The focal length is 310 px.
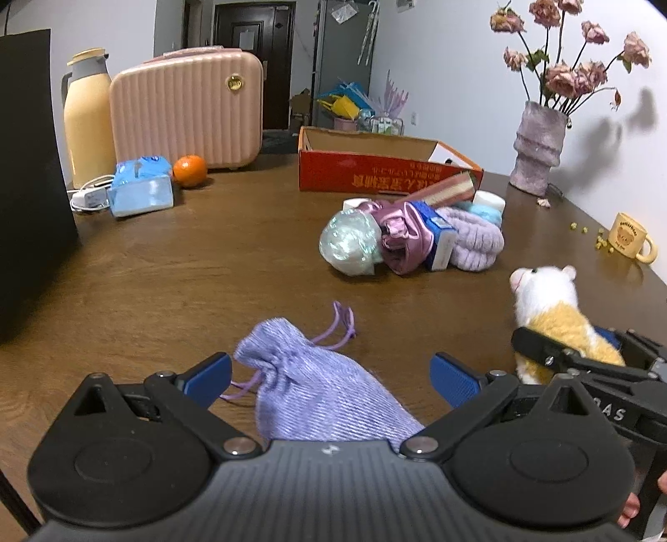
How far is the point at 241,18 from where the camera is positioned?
316.0 cm

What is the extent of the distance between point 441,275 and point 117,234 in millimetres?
426

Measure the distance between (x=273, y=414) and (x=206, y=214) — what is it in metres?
0.330

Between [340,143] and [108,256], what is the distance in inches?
20.85

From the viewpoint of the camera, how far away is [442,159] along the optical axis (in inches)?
25.02

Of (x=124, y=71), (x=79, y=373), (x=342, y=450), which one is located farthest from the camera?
(x=124, y=71)

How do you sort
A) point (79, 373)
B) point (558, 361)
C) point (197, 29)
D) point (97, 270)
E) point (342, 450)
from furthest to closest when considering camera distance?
point (197, 29), point (97, 270), point (79, 373), point (558, 361), point (342, 450)

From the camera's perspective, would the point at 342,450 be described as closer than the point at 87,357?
Yes

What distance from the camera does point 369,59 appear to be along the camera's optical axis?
2.486 m

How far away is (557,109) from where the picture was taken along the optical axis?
53.3 centimetres

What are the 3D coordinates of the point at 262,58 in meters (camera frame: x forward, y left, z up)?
(3.641, 1.009, 3.203)

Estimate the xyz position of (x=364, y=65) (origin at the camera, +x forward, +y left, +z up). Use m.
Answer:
(2.523, -0.320, 2.084)

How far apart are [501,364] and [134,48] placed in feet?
9.911

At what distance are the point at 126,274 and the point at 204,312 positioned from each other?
0.401 ft

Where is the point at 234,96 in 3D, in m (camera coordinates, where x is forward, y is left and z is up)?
(0.467, 0.173, 0.322)

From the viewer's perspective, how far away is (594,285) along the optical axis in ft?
1.164

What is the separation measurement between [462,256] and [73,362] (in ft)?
1.353

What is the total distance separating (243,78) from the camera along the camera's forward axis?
1.473ft

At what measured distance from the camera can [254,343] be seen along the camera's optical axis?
0.594 feet

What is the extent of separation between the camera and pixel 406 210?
322 millimetres

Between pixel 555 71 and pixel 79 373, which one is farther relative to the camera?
pixel 555 71

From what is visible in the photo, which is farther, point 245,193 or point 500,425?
point 245,193

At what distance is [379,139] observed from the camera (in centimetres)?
65.5
